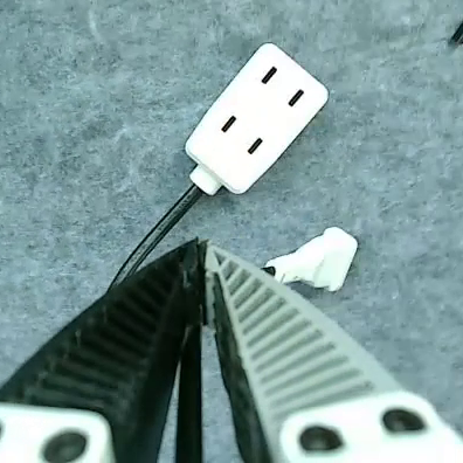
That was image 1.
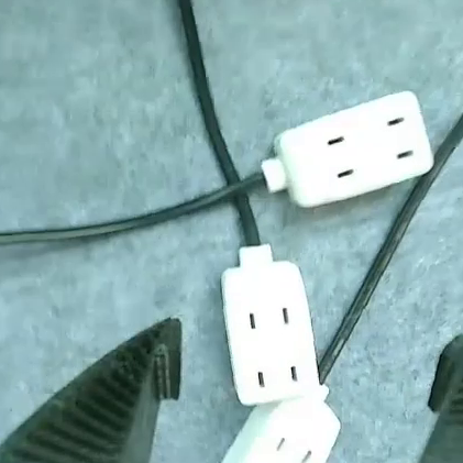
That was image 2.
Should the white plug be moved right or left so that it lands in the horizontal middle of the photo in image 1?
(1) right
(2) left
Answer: (2)
